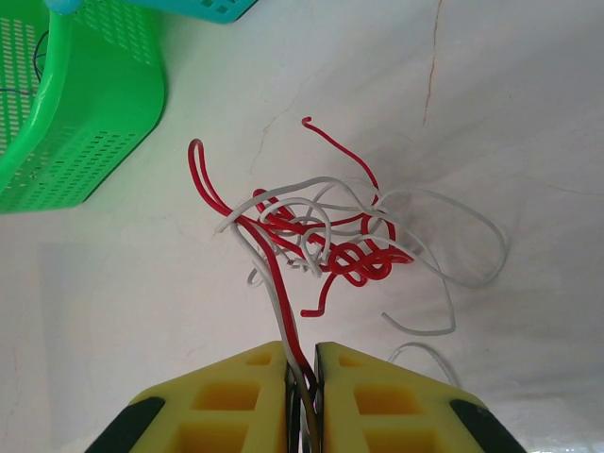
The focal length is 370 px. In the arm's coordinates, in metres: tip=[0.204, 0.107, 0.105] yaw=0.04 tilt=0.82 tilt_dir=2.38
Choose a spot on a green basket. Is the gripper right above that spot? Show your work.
Green basket: pixel (97, 103)
Spot straight below the gripper: (427, 315)
Gap right in the image ≈ -0.203 m
Gap up in the image ≈ 0.131 m
Image right, in the arm's axes = (cos(yaw), sin(yaw)) = (cos(0.04), sin(0.04)) = (0.999, 0.040)
Image up, in the arm's axes = (-sin(yaw), cos(yaw)) = (-0.040, 0.999)
Move = gap right × image right + gap up × image up = -0.203 × (0.999, 0.040) + 0.131 × (-0.040, 0.999) = (-0.208, 0.123) m
New position = tip + move = (0.204, 0.107) + (-0.208, 0.123) = (-0.004, 0.230) m
Length of the move = √((-0.208)² + 0.123²) = 0.242 m
Lined up (within 0.02 m)? 0.242 ≥ 0.02, so no
